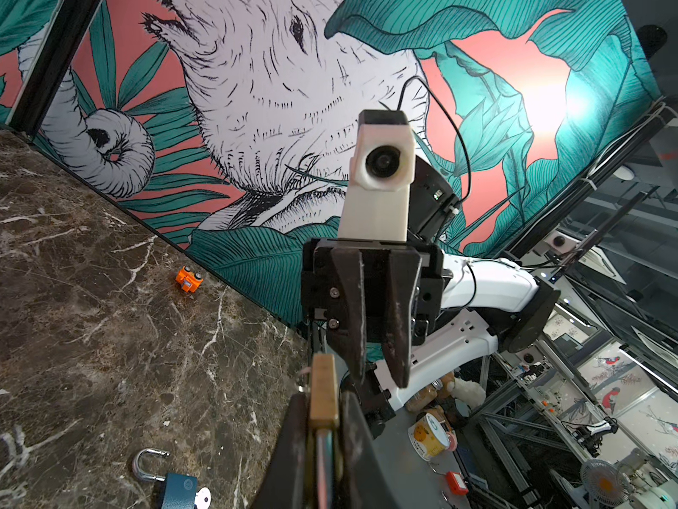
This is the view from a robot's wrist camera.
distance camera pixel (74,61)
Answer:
Around 514 mm.
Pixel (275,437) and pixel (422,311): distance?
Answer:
Around 362 mm.
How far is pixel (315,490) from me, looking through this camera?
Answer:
Around 66 mm.
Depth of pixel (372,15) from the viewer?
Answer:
Around 543 mm.
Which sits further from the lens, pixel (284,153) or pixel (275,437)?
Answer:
Pixel (284,153).
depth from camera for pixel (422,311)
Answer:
Around 220 mm.
